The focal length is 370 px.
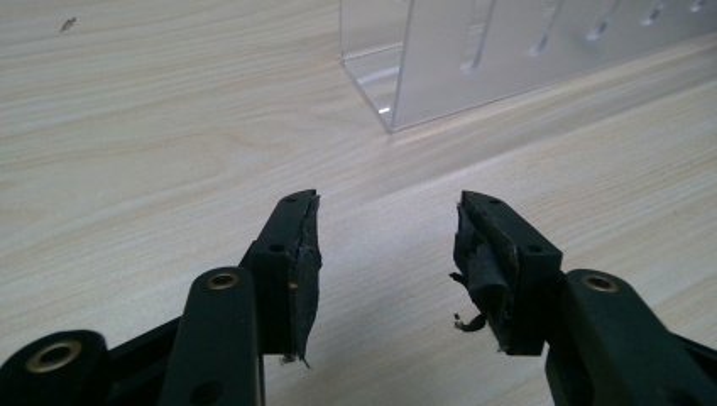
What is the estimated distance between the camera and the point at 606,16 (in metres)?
0.18

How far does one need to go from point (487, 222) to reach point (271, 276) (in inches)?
2.02

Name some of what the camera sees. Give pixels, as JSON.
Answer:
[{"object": "clear rack", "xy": [474, 58]}]

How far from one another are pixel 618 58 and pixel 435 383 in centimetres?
21.7

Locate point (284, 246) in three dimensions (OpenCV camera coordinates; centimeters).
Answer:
(-1.5, 0.9, 7.5)

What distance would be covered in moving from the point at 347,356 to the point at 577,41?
18.8cm

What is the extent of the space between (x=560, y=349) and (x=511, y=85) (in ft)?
0.53

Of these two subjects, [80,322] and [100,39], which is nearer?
[80,322]

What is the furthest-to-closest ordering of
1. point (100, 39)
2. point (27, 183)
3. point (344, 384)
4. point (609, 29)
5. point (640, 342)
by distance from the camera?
point (100, 39) → point (609, 29) → point (27, 183) → point (344, 384) → point (640, 342)

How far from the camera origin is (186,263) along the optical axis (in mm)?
144

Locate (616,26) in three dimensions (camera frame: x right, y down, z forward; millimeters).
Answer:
(134, -92, 189)

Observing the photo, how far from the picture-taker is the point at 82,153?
0.17 m

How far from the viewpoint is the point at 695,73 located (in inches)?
8.81

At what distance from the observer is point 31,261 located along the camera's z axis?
142mm

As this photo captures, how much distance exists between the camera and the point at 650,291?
144mm

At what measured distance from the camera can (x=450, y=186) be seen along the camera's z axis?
169mm

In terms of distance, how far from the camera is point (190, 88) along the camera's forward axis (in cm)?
20.0

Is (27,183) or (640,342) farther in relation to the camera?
(27,183)
